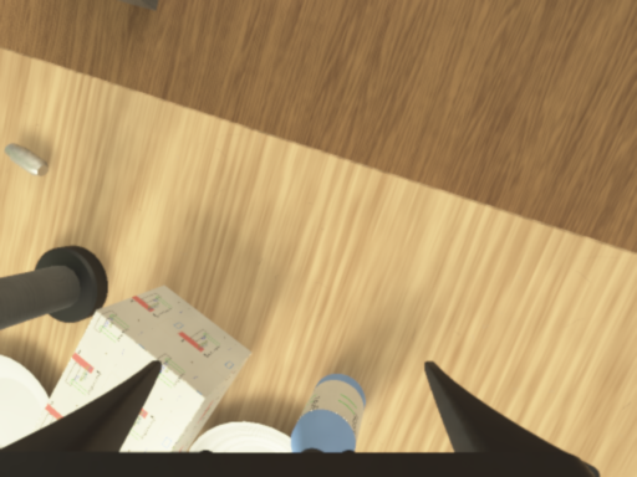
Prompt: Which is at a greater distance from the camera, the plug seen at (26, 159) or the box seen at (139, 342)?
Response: I think the plug.

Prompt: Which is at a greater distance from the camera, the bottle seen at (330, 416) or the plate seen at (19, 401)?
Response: I think the plate.

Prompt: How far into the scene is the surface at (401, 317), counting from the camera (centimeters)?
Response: Roughly 38.8 cm.

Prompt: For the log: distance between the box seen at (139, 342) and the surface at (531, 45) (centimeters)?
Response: Approximately 116.7 cm.

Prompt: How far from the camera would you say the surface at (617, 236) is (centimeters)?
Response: 104.6 cm or so.

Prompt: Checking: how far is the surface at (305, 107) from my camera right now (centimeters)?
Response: Estimated at 120.2 cm.

